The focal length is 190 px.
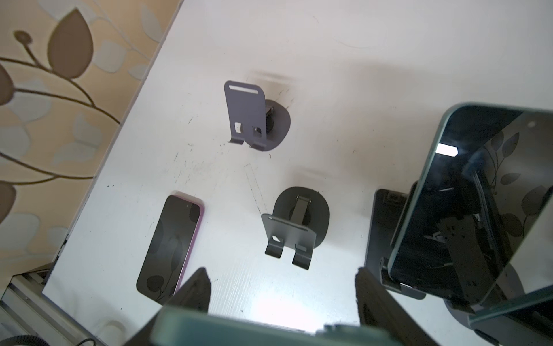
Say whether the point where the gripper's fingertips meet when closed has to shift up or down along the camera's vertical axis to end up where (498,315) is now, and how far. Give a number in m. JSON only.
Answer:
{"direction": "down", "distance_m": 0.064}

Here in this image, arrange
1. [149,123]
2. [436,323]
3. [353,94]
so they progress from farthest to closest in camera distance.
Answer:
[149,123] > [353,94] > [436,323]

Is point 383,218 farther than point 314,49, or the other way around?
point 314,49

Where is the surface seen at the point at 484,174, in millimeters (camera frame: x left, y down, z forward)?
(-134, 5, 130)

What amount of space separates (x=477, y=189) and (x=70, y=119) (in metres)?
0.601

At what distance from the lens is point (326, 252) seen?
267mm

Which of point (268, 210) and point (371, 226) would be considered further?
point (268, 210)

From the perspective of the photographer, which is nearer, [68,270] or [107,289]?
[107,289]

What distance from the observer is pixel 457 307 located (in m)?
0.161

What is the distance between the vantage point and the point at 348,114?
304mm

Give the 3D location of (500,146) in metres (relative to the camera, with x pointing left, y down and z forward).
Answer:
(-0.137, -0.013, 0.122)

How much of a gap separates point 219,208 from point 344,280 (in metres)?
0.206

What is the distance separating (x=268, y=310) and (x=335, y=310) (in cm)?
8.9

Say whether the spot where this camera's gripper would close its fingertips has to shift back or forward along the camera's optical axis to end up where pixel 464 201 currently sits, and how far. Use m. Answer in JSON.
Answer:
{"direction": "forward", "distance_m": 0.044}

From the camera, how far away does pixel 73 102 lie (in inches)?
14.44

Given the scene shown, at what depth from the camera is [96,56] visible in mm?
380

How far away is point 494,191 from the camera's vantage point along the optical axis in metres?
0.131

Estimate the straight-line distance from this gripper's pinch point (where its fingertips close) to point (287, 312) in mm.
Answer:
212

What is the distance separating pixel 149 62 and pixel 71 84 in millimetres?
164

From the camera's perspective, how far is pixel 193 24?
0.414m

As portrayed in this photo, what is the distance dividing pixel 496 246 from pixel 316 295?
7.60 inches

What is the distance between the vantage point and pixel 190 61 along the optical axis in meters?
0.393

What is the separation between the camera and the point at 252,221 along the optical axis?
0.973 ft

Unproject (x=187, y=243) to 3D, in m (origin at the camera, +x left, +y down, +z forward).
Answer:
(0.149, 0.110, 0.301)

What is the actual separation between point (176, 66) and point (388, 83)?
0.402 metres

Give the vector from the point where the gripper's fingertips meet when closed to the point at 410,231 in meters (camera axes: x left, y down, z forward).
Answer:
(-0.104, -0.002, 0.063)

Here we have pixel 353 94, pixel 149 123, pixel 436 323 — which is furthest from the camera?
pixel 149 123
